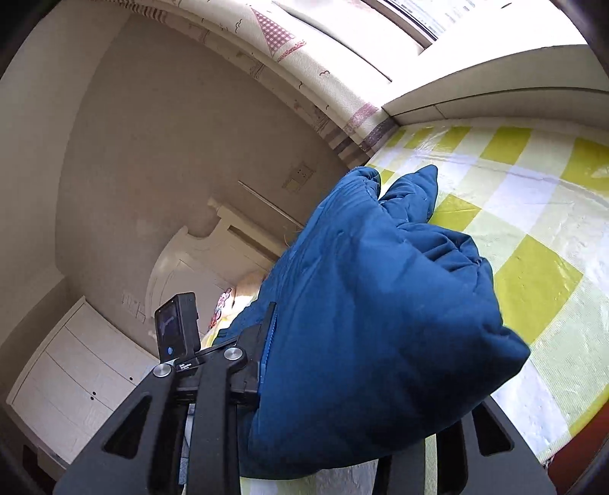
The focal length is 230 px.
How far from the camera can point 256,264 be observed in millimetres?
1413

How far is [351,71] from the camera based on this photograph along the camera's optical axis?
41.6 centimetres

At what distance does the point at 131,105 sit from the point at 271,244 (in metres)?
1.365

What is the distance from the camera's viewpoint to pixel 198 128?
1089 mm

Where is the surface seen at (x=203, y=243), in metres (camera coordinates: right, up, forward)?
(-0.637, 0.060, 1.356)

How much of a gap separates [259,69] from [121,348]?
107.16 inches

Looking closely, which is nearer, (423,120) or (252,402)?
(252,402)

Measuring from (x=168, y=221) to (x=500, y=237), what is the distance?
5.299 ft

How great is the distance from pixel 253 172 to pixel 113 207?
1.167 metres

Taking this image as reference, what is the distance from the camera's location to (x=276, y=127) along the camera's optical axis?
110.2 cm

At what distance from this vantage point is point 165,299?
156.9 cm

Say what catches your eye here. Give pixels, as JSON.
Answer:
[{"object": "jacket", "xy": [381, 305]}, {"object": "sheet", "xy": [533, 229]}]

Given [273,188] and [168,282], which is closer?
[273,188]

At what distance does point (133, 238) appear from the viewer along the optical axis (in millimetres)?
1399

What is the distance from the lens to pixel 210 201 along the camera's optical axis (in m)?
1.259

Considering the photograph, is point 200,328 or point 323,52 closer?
point 323,52

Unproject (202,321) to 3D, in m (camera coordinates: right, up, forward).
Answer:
(-0.804, -0.531, 1.642)

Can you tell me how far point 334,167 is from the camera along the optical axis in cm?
119.9
